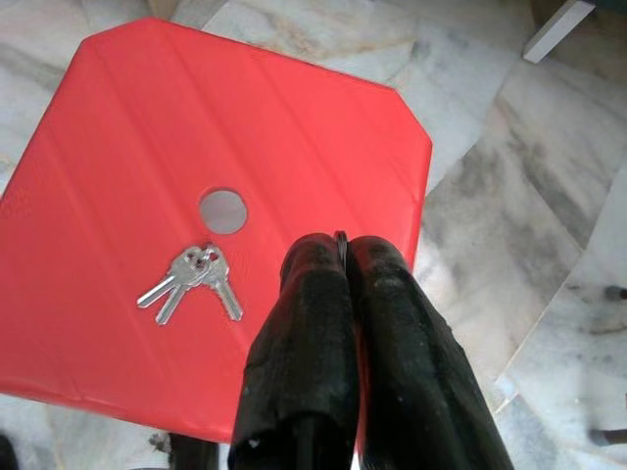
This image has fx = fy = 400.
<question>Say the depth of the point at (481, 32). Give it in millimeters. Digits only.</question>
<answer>907</answer>
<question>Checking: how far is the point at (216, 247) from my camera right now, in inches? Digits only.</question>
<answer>9.6</answer>
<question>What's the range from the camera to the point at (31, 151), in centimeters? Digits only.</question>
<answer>24.7</answer>
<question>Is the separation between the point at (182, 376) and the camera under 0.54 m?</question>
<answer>yes</answer>
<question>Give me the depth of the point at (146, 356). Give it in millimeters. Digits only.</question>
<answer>224</answer>
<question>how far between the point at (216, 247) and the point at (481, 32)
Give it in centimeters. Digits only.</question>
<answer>92.9</answer>
